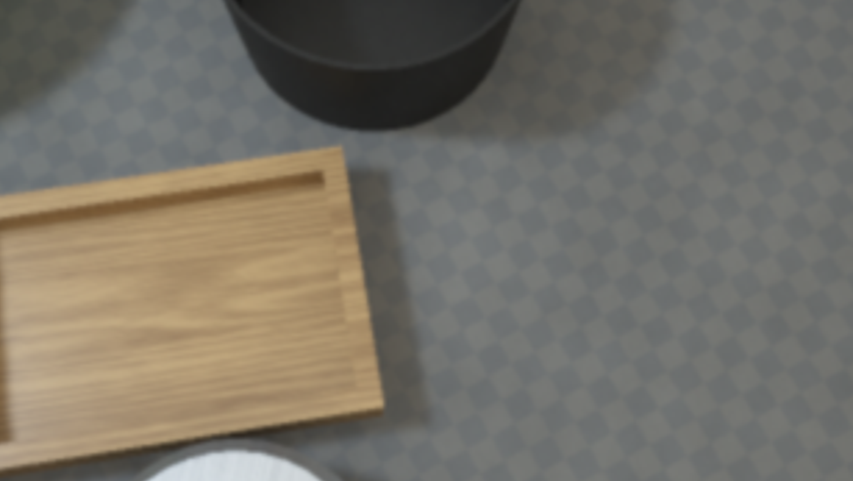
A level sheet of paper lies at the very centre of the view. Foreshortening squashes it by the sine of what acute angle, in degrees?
72 degrees
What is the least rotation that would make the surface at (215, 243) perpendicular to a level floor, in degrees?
90 degrees
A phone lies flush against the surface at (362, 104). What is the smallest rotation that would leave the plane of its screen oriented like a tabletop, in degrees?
85 degrees
